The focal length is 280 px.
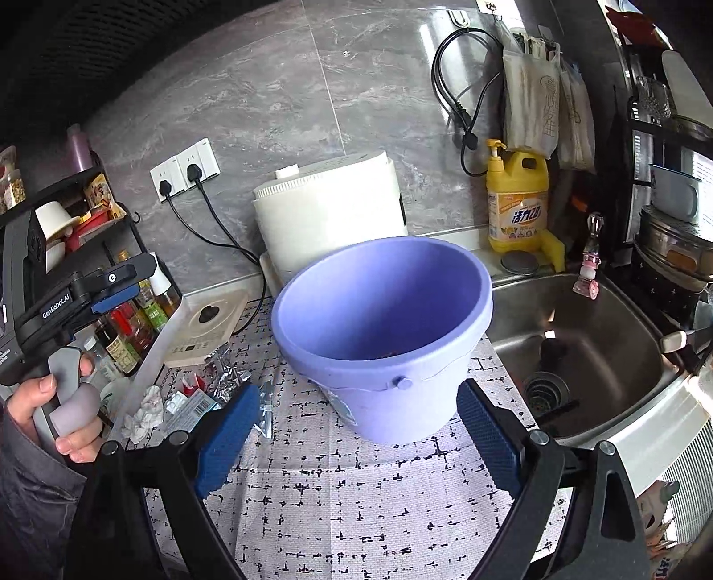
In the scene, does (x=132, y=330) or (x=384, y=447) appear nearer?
(x=384, y=447)

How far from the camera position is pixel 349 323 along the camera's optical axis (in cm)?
34.6

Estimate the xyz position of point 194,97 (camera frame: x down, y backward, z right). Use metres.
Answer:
(-0.434, -0.367, -0.337)

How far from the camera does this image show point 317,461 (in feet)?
0.91

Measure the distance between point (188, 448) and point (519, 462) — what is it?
0.10m

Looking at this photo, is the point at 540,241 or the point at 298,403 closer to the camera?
the point at 298,403

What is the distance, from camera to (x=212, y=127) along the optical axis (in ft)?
1.37

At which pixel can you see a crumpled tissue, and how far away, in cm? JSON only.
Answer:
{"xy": [145, 410], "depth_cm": 36.8}

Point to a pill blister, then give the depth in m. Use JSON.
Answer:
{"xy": [176, 403], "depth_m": 0.371}

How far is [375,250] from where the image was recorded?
1.030ft

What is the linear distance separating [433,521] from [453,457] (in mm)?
74

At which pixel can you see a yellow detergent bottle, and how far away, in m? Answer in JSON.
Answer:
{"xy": [517, 200], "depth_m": 0.443}

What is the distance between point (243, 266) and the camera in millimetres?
609

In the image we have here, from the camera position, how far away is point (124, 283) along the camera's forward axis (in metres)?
0.14

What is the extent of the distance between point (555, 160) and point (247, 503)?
0.79 m

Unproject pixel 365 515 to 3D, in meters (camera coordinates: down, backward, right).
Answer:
(0.210, -0.215, 0.009)

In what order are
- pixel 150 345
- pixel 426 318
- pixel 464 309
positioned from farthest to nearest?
pixel 150 345 → pixel 426 318 → pixel 464 309

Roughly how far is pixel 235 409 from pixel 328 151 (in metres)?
0.51

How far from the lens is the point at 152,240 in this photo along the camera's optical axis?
547mm

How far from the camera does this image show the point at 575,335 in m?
0.45
